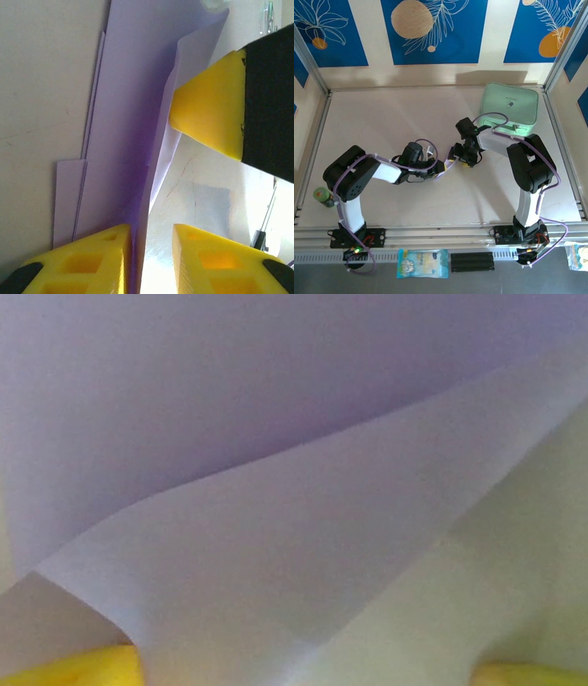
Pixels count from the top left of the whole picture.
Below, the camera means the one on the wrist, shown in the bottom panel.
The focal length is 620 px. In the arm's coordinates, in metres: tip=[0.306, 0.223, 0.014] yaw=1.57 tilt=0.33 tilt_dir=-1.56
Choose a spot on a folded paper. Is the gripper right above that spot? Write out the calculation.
Folded paper: pixel (284, 396)
Going straight down, the gripper lands at: (326, 664)
Error right in the picture ≈ -0.005 m
Error up in the picture ≈ 0.045 m
Picture right, in the arm's axes = (cos(yaw), sin(yaw)) = (cos(1.57), sin(1.57)) = (0.001, 1.000)
Picture up, in the arm's axes = (-sin(yaw), cos(yaw)) = (-1.000, 0.001)
Move = error right × picture right + error up × picture up = -0.005 × (0.001, 1.000) + 0.045 × (-1.000, 0.001) = (-0.045, -0.005) m
New position = tip + move = (0.306, 0.223) + (-0.045, -0.005) = (0.261, 0.218) m
Distance to move = √((-0.045)² + (-0.005)²) = 0.045 m
Lined up (within 0.02 m)? 0.045 ≥ 0.02, so no
